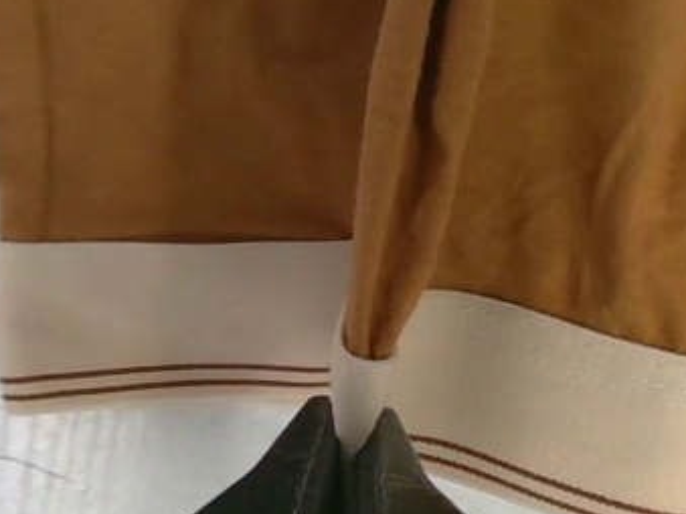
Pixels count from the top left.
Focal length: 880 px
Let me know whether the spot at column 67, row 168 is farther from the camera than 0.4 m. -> no
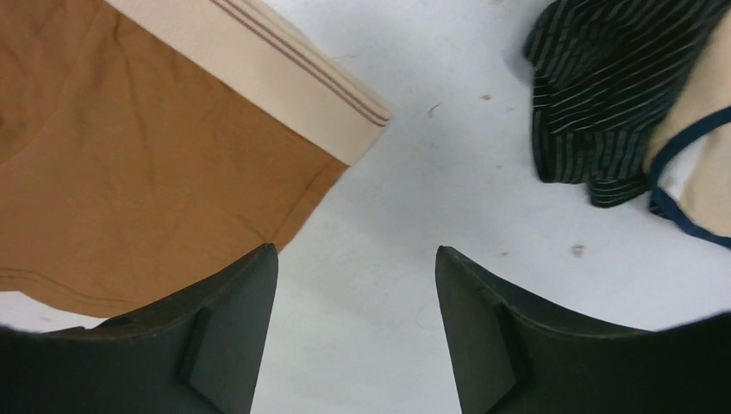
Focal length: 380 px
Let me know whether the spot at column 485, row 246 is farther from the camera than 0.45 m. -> no
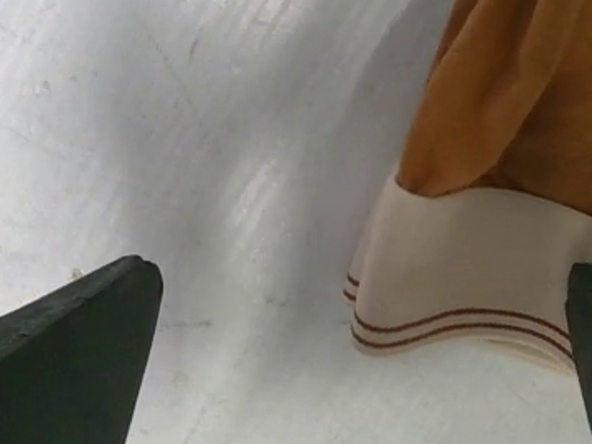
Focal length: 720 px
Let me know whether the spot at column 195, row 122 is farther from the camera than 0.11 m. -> yes
